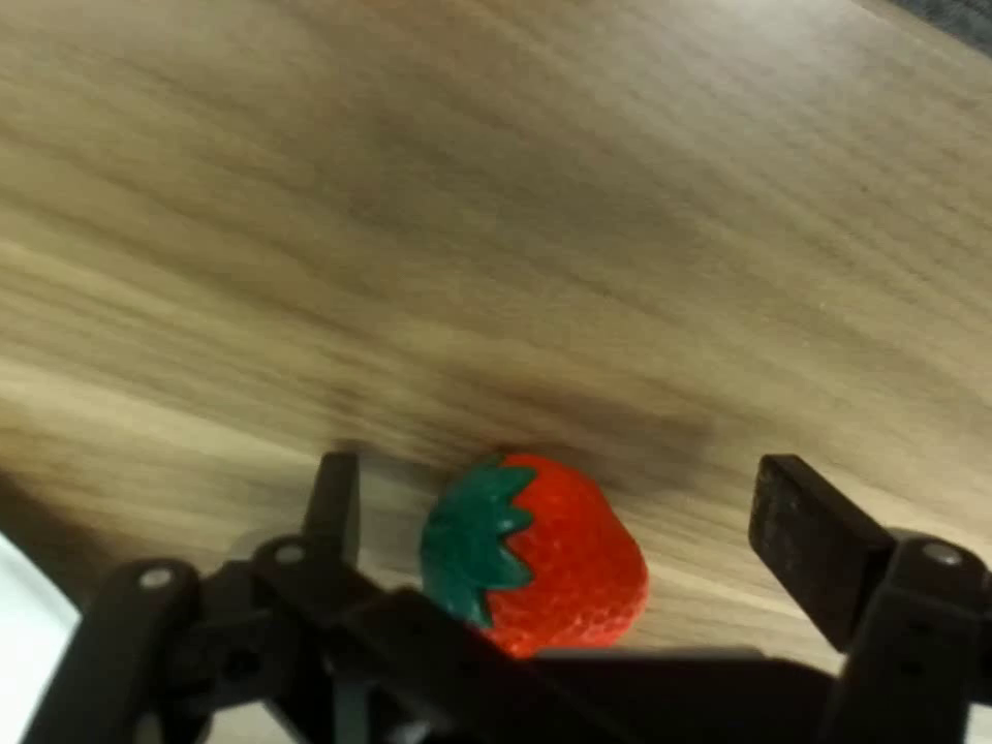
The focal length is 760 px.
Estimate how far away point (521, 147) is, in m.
0.14
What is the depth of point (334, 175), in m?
0.14
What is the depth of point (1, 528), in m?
0.17
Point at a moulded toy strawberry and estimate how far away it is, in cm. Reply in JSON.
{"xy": [534, 569], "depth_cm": 13.7}
